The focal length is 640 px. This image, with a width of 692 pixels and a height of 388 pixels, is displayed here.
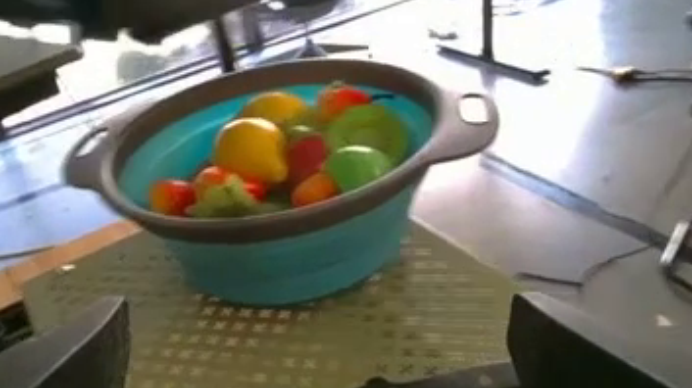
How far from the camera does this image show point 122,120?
0.387 m

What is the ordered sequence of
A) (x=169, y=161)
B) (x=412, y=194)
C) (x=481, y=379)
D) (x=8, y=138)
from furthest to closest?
(x=8, y=138) > (x=169, y=161) > (x=412, y=194) > (x=481, y=379)

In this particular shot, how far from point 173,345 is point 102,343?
25.3 centimetres

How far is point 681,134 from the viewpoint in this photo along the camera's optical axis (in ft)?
8.060

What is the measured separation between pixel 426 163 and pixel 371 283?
0.285ft

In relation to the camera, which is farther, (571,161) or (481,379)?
(571,161)

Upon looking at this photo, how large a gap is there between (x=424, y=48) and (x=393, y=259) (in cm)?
335.8

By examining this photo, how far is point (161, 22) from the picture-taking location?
12.06 inches

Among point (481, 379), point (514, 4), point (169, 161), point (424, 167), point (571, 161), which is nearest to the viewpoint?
point (481, 379)

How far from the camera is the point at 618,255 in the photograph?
75.13 inches

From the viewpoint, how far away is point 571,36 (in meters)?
3.440

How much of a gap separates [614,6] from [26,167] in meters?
3.283

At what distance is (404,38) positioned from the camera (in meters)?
3.724

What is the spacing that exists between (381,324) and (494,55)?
317.1 cm

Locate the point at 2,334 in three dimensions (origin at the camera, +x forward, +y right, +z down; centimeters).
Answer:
(56.5, -32.5, 13.3)

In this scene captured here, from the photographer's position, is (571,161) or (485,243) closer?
(485,243)

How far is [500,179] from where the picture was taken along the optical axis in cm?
236.0

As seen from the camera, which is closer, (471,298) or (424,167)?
(424,167)

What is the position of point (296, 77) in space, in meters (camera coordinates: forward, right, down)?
(0.433, -0.034, -0.079)

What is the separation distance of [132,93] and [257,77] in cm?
318.5

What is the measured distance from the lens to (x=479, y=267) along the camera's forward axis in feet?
1.154

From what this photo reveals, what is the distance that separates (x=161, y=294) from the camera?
1.196 ft

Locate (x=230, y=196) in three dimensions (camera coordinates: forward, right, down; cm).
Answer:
(29.4, -5.5, 0.1)
